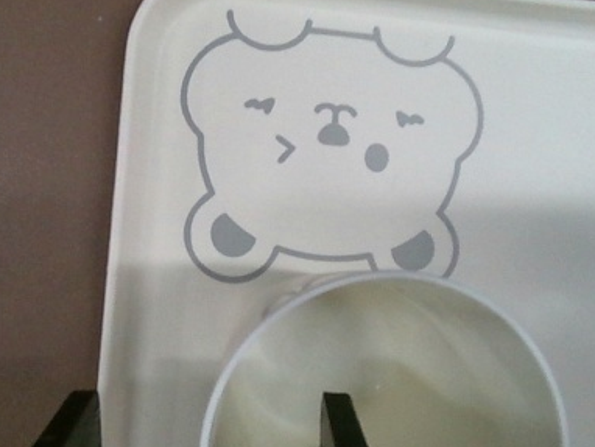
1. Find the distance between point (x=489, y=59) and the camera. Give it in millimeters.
216 mm.
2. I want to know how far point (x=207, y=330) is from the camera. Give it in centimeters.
20.1 cm.
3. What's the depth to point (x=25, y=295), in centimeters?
19.4 cm.
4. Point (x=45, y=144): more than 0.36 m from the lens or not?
Nope.
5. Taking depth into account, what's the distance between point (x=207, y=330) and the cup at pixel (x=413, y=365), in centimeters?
6.7 cm.
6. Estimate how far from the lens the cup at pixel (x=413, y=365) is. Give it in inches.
7.7 in.
